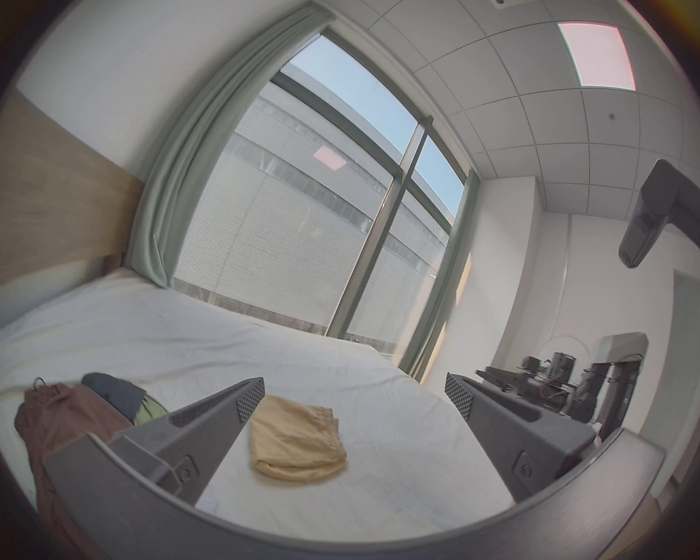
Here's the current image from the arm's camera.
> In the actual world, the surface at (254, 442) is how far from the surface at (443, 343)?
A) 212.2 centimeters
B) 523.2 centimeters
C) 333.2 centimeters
A)
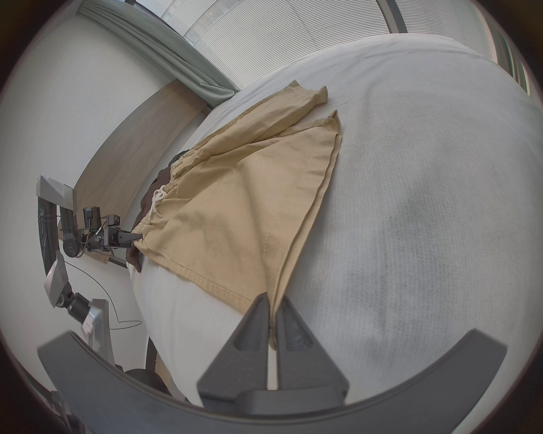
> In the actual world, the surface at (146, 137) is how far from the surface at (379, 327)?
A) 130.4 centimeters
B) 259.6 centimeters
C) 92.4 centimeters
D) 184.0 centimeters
A)
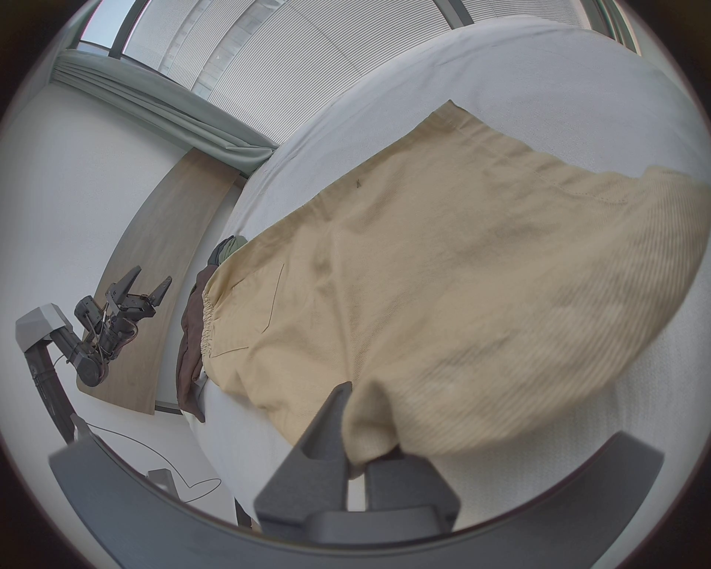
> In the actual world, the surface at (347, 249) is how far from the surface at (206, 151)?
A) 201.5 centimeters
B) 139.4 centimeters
B)
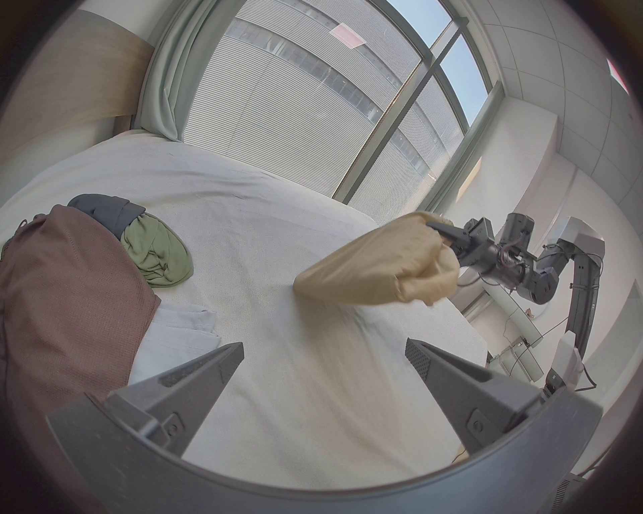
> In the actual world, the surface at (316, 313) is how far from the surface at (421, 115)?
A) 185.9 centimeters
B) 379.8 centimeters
A)
